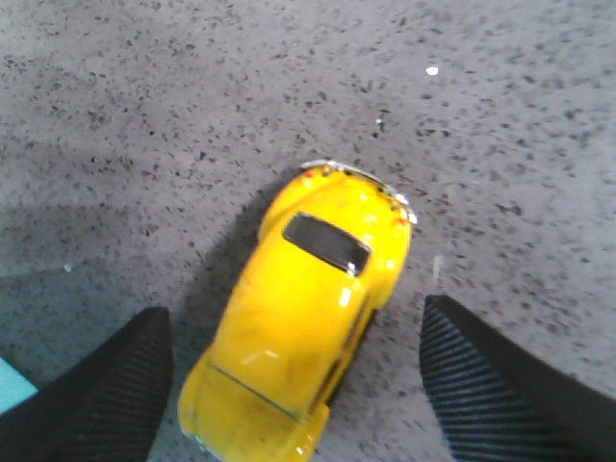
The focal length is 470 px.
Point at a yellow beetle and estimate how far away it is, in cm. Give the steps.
Pixel: (325, 264)
Endpoints: (233, 287), (358, 347)
Size in the image = √((358 − 233)² + (347 − 287)²) = 139 px
Real size ≈ 4.5 cm
Depth = focal length × real size / size in the image = 470 × 4.5 / 139 = 15.2 cm
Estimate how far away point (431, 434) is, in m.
0.17
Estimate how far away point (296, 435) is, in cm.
14.3
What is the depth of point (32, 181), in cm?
20.9
